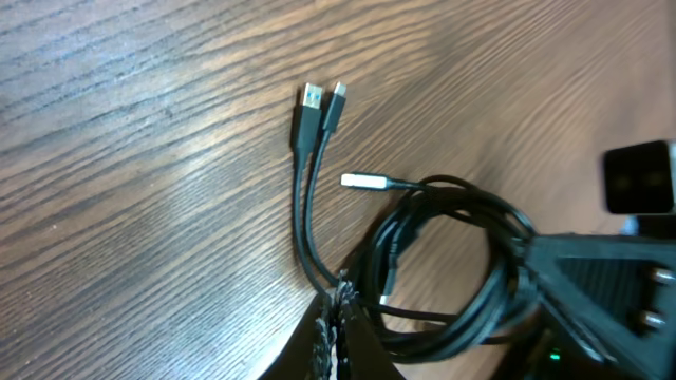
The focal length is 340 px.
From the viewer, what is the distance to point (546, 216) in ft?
1.25

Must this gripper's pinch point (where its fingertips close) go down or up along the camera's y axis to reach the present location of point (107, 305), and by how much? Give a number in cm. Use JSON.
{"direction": "down", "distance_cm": 2.0}

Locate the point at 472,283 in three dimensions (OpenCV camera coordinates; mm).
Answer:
(123, 85, 315)

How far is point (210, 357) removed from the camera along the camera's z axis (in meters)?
0.19

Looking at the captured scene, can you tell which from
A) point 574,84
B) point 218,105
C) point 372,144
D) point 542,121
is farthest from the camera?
point 574,84

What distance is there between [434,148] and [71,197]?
233mm

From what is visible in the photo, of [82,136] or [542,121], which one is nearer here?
[82,136]

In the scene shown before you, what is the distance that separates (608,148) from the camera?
45.9 centimetres

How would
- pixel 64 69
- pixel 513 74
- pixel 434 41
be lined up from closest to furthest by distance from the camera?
pixel 64 69 → pixel 434 41 → pixel 513 74

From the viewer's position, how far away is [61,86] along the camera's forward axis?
14.5cm

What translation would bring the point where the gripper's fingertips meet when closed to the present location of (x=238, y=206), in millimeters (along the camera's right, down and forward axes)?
(-55, -25, 95)

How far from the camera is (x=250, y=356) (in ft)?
0.66

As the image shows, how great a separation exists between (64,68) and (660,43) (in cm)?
75.3

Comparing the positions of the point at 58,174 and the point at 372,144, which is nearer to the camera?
the point at 58,174

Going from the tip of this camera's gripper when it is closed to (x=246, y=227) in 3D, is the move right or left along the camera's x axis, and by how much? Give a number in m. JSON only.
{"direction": "left", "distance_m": 0.051}

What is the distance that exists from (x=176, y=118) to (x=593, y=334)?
22.4 cm

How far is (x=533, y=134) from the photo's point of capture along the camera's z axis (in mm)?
353

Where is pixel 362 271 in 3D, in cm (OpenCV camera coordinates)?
(1.5, 5.2, 22.1)

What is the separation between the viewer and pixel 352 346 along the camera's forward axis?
0.06 metres

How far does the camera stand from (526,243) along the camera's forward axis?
0.528ft

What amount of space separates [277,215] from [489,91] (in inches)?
8.90

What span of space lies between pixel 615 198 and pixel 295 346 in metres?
0.23

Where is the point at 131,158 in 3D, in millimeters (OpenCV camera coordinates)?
(-98, -15, 161)

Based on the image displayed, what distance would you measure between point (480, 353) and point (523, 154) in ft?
0.66

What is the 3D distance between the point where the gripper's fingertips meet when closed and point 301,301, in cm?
12.9

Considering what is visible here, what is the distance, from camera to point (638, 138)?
1.683 feet
